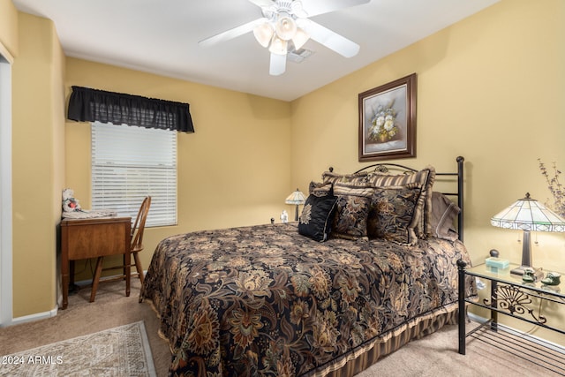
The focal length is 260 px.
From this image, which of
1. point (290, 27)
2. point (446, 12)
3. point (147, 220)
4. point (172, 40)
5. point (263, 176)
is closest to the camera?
point (290, 27)

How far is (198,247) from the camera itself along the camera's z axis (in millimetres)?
1938

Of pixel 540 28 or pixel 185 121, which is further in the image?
pixel 185 121

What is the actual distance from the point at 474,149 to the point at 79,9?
3.56 meters

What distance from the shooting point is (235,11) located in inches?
86.6

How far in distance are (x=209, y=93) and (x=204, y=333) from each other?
3.49 m

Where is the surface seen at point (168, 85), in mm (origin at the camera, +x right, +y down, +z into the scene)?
(-1549, -1399, 3557)

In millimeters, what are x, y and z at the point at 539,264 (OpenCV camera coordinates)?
(1893, 559, 1932)

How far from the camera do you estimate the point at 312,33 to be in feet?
6.35

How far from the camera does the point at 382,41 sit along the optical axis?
265 cm

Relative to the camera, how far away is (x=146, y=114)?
337 cm

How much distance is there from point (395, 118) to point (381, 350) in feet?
7.39

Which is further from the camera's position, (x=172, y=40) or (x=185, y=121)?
(x=185, y=121)

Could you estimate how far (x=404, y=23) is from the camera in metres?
2.37

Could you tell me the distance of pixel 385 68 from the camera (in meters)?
2.98

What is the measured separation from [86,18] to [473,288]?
4031 mm

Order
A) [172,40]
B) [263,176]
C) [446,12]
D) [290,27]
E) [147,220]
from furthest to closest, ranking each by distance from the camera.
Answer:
[263,176]
[147,220]
[172,40]
[446,12]
[290,27]

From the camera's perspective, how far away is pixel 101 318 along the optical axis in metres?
2.33

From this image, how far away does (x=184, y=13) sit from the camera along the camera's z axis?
225 centimetres

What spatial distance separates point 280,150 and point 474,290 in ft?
10.7

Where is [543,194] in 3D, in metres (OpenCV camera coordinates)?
(1.88, 0.04, 1.89)

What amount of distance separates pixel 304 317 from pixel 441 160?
2.07 m
